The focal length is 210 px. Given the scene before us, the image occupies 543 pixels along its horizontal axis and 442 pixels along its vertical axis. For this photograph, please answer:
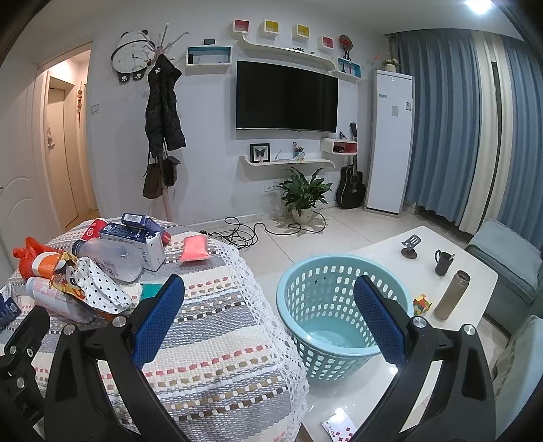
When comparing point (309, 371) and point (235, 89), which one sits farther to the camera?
point (235, 89)

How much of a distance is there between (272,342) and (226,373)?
6.9 cm

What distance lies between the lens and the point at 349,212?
7.513 ft

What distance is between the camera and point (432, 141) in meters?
1.77

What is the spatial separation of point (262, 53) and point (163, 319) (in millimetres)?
2050

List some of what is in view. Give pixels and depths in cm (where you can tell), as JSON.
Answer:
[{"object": "light-blue basket", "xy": [305, 281], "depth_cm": 45.1}, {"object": "flask", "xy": [451, 294]}, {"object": "puzzle cube", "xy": [421, 303], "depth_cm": 52.1}, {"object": "white low table", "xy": [474, 271]}, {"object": "dark cup", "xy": [443, 263], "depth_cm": 67.0}]

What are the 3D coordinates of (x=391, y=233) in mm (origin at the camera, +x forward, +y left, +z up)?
(1863, -1223, -126)

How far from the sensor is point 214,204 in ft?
6.06

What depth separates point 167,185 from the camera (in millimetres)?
1380

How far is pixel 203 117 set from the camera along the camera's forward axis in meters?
1.50

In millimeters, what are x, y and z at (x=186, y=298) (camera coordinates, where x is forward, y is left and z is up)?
(250, 113, -104)

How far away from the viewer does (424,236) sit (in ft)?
3.28

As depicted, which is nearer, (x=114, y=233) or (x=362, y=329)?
(x=114, y=233)

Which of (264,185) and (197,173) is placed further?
(264,185)

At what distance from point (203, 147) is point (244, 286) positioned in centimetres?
158.5

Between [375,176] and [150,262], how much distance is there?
239.6cm

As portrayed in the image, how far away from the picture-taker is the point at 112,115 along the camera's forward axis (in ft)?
3.78

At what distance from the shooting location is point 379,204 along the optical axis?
2253mm
